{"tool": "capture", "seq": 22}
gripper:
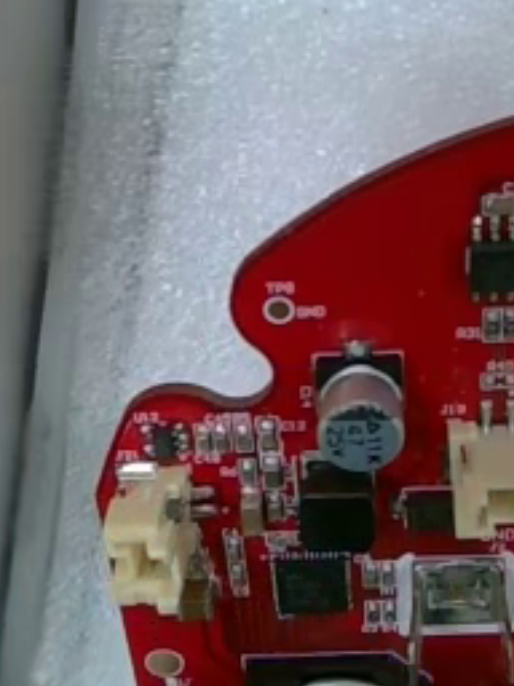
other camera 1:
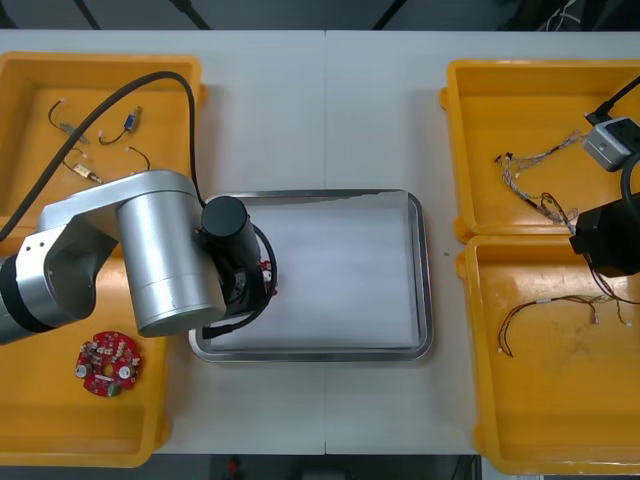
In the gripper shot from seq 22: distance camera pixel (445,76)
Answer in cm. 11.1 cm
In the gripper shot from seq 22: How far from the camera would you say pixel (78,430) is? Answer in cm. 13.6 cm
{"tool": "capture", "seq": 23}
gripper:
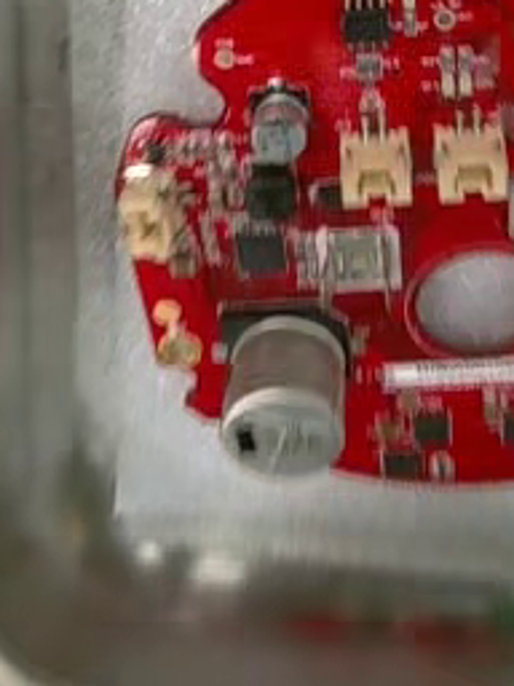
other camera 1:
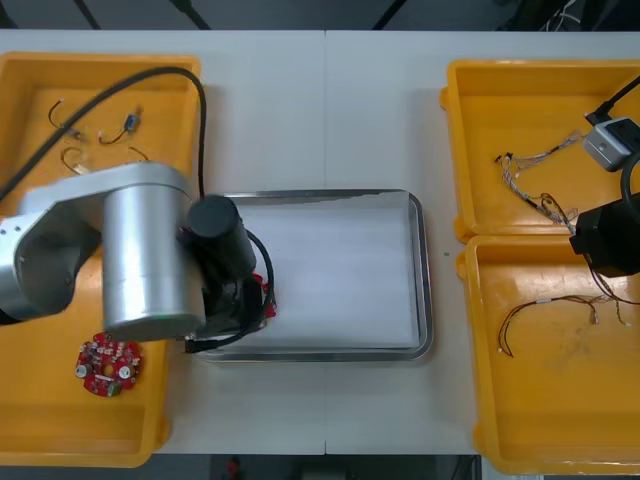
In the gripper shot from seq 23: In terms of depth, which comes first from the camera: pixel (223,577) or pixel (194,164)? Pixel (194,164)
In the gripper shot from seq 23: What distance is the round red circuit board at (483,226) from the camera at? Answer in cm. 12.9 cm
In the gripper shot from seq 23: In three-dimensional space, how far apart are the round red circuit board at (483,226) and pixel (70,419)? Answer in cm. 6.8 cm
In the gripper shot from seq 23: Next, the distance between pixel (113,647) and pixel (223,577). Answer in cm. 2.1 cm
